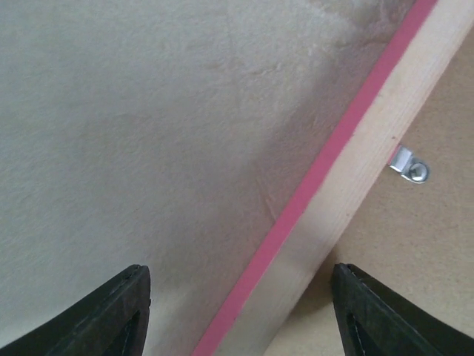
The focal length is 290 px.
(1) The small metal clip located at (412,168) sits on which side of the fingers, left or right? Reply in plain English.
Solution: Aligning the TCP with the small metal clip located at (412,168) requires a shift to the right.
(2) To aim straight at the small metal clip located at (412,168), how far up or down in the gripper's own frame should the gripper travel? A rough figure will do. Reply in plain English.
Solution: On the wrist cam picture, the small metal clip located at (412,168) is away from where the fingers aim, vertically, by 33 millimeters up.
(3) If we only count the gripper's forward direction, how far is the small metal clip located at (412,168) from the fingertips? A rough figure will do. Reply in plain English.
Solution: The approach depth from the fingertips to the small metal clip located at (412,168) is about 18 millimeters.
